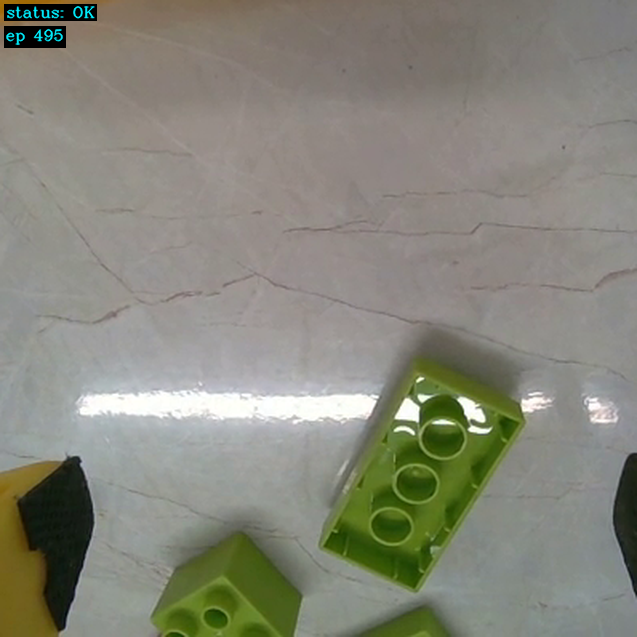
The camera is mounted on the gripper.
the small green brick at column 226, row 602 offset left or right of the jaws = left 3.5 centimeters
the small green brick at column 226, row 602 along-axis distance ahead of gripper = 5.0 centimeters
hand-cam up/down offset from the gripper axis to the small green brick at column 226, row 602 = down 9.7 centimeters
